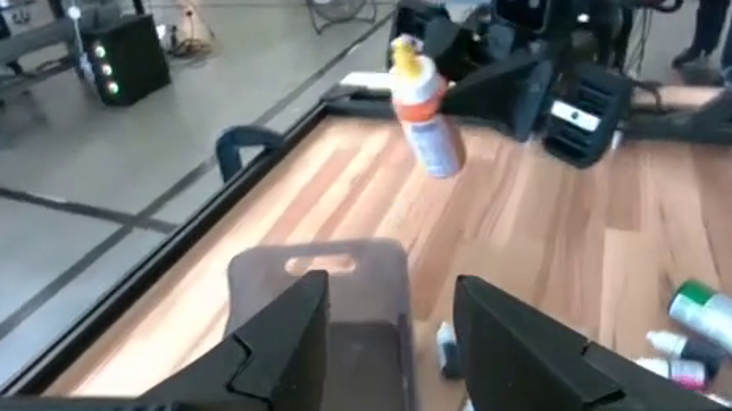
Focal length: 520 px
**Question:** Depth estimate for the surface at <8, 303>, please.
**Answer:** It's 6 feet away.

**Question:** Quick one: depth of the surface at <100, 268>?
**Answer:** The surface at <100, 268> sits about 6 feet away.

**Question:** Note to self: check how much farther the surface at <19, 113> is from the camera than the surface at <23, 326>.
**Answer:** The surface at <19, 113> sits 6 feet further back.

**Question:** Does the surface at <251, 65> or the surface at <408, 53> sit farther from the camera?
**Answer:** The surface at <251, 65> sits farther back.

